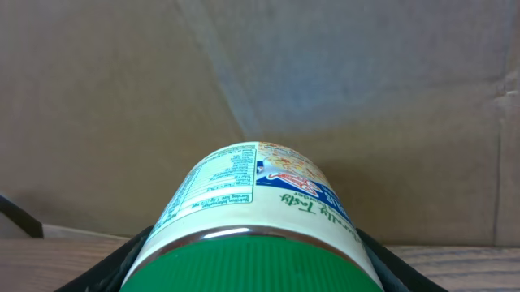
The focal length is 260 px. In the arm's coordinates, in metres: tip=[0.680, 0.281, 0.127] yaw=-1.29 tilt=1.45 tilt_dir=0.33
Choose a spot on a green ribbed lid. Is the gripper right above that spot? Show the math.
Green ribbed lid: pixel (239, 264)
Going straight down, the gripper lands at: (257, 241)
Gap right in the picture ≈ 0.008 m, after correcting for the viewing angle (in raw pixels, the point is left of the landing spot)
Gap up in the picture ≈ -0.028 m
Picture right, in the arm's axes = (cos(yaw), sin(yaw)) = (cos(-1.29), sin(-1.29)) = (0.277, -0.961)
Picture up, in the arm's axes = (-sin(yaw), cos(yaw)) = (0.961, 0.277)
Move = gap right · picture right + gap up · picture up = 0.008 · (0.277, -0.961) + (-0.028) · (0.961, 0.277) = (-0.025, -0.015) m
Goal = tip + move = (0.680, 0.281) + (-0.025, -0.015) = (0.655, 0.266) m
Length of the move = √((-0.025)² + (-0.015)²) = 0.029 m
Lined up (within 0.02 m)? 0.029 ≥ 0.02, so no
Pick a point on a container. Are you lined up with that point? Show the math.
Container: pixel (253, 234)
Going straight down, the gripper lands at: (257, 241)
Gap right in the picture ≈ 0.011 m
Gap up in the picture ≈ -0.021 m, after correcting for the viewing angle (in raw pixels, the point is above the landing spot)
Picture right, in the arm's axes = (cos(yaw), sin(yaw)) = (cos(-1.29), sin(-1.29)) = (0.277, -0.961)
Picture up, in the arm's axes = (-sin(yaw), cos(yaw)) = (0.961, 0.277)
Move = gap right · picture right + gap up · picture up = 0.011 · (0.277, -0.961) + (-0.021) · (0.961, 0.277) = (-0.017, -0.016) m
Goal = tip + move = (0.680, 0.281) + (-0.017, -0.016) = (0.663, 0.265) m
Length of the move = √((-0.017)² + (-0.016)²) = 0.023 m
Lined up (within 0.02 m)? 0.023 ≥ 0.02, so no
